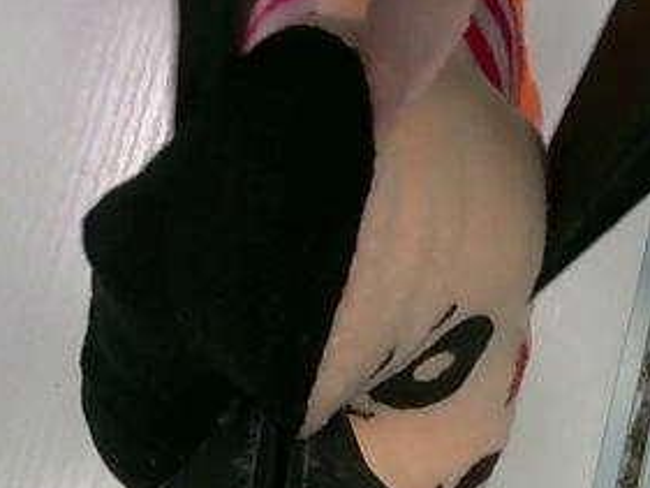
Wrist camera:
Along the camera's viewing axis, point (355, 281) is 11.5 centimeters out.
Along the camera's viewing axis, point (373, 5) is 13.7 centimeters out.
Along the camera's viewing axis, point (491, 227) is 13.6 centimeters out.
